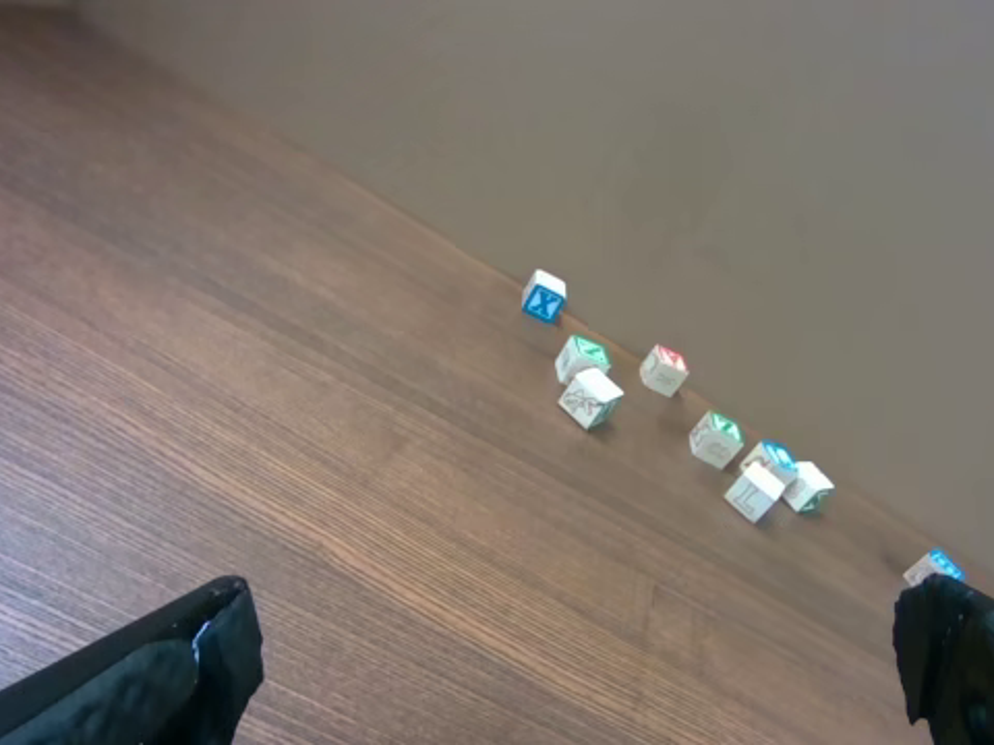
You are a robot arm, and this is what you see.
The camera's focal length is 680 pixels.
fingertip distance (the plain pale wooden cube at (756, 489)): 0.43 m
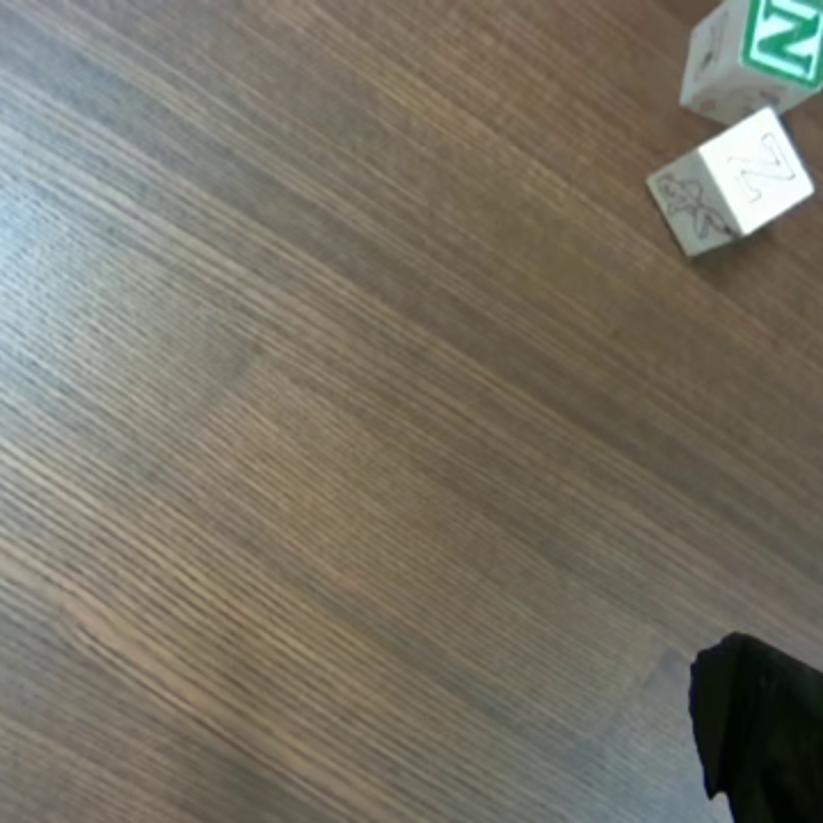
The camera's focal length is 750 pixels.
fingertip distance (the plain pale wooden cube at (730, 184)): 0.20 m
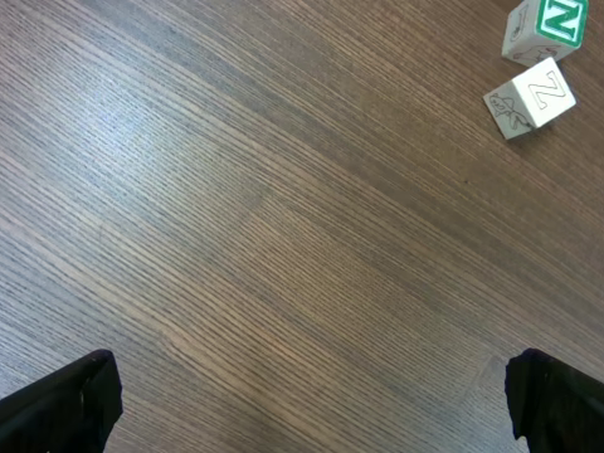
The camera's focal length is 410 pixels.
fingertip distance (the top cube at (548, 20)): 0.24 m
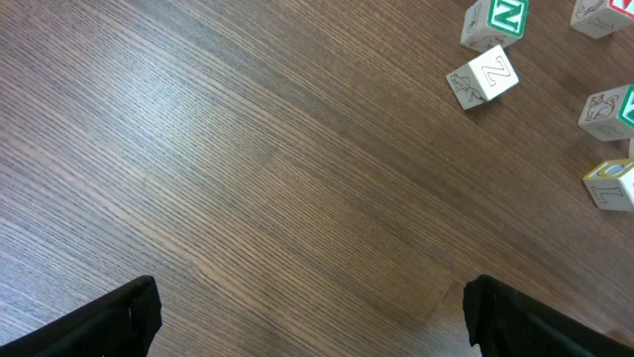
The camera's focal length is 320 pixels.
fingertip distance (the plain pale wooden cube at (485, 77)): 0.20 m
